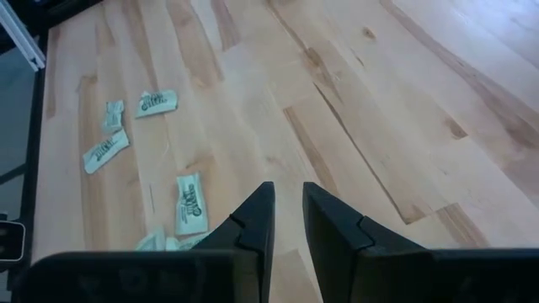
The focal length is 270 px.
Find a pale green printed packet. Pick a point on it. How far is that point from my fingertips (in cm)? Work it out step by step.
Where the fingertips would meet: at (294, 197), depth ≈ 10.9 cm
Pale green printed packet: at (191, 214), depth ≈ 26.7 cm
Forward = object depth - fingertip depth = 26.7 - 10.9 = 15.8 cm
Right of the fingertips ≈ -8.5 cm
Down from the fingertips ≈ 4.4 cm
Distance = √(forward² + right² + down²) = √(15.8² + (-8.5)² + 4.4²) = 18.5 cm
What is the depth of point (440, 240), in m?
0.206
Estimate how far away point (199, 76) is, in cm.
35.2
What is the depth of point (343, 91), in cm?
28.6
